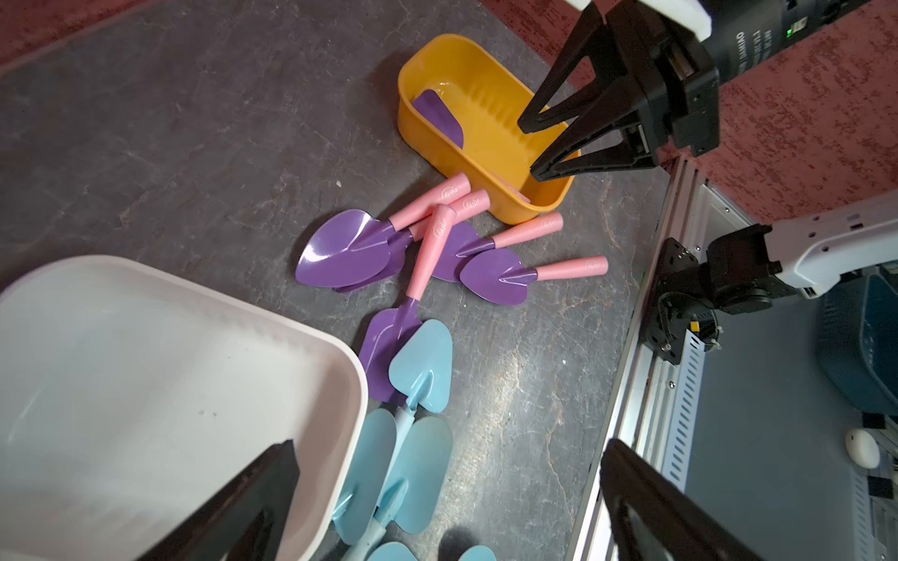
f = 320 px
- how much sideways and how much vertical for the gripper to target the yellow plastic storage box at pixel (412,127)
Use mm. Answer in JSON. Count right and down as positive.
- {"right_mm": -39, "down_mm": -68}
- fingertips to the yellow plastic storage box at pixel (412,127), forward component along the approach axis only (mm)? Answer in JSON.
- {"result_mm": 355}
